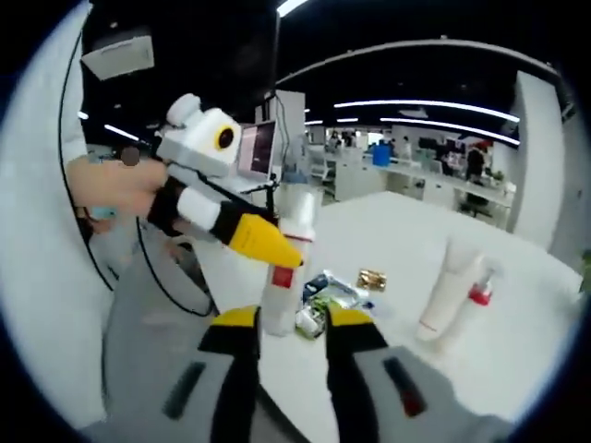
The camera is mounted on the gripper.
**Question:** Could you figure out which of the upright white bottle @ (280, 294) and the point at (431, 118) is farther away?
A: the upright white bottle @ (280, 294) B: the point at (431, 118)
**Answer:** B

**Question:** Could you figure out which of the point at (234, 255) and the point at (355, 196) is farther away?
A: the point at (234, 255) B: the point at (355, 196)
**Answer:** B

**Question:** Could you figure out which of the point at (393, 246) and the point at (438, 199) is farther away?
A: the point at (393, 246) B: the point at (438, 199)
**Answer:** B

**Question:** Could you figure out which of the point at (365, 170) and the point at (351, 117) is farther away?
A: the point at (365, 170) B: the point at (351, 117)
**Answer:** B

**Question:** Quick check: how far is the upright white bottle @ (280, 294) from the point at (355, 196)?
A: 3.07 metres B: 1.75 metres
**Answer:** A

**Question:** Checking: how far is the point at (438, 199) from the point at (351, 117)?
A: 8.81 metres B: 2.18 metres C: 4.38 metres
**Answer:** C

